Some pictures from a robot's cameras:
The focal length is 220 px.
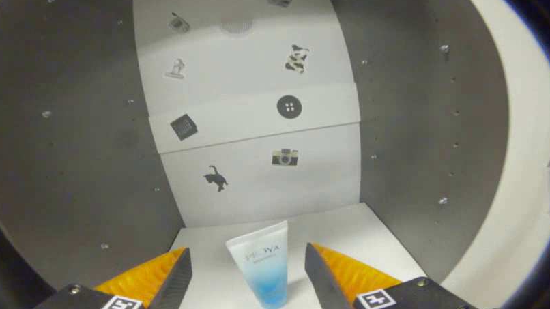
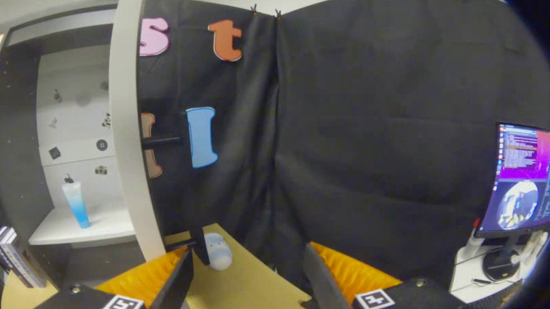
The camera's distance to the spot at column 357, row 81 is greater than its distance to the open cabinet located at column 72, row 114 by 33.3 centimeters.
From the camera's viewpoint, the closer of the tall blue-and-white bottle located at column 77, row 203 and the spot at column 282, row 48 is the tall blue-and-white bottle located at column 77, row 203.
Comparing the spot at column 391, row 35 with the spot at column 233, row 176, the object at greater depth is the spot at column 233, row 176.
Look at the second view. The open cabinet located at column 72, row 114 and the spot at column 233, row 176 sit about 76.8 centimeters from each other.
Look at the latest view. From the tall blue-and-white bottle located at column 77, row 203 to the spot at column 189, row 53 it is 78.1 centimeters.
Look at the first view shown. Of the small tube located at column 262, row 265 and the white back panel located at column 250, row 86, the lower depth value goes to the small tube.
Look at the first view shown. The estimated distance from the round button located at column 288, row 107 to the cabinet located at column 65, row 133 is 30.6 centimeters.
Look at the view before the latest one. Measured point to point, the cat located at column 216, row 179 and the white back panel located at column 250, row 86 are 18.4 centimeters apart.
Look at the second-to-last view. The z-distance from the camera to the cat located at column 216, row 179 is 36.3 centimeters.
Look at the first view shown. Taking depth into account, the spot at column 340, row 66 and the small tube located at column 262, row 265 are 34.5 centimeters apart.
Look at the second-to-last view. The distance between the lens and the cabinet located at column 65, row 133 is 13.9 centimeters.
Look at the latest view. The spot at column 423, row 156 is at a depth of 66.4 centimeters.
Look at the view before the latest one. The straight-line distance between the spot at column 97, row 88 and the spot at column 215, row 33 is 21.0 centimeters.
